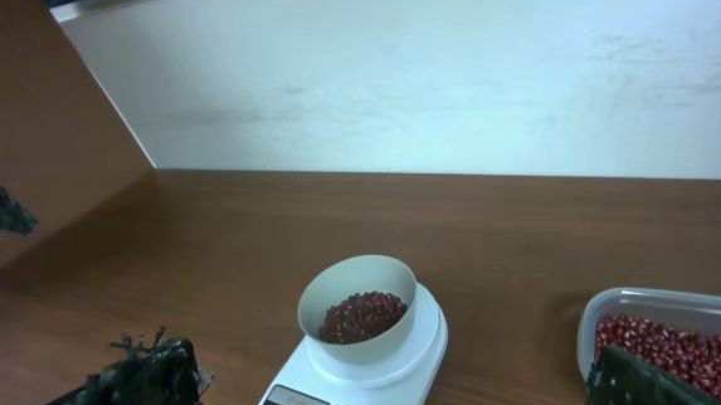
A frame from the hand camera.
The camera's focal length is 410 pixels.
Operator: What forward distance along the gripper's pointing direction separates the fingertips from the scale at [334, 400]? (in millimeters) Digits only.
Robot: 204
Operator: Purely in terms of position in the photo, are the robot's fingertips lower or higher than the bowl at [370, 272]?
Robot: lower
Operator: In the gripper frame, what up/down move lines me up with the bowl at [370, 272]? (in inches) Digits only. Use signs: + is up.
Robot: -7.0
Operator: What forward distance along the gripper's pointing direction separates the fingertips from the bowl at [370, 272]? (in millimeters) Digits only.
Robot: 314
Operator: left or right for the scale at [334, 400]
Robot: left
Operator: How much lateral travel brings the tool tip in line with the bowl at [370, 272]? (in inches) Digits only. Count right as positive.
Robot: -1.3
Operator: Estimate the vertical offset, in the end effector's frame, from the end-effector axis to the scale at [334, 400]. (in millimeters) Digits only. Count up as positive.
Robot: -249
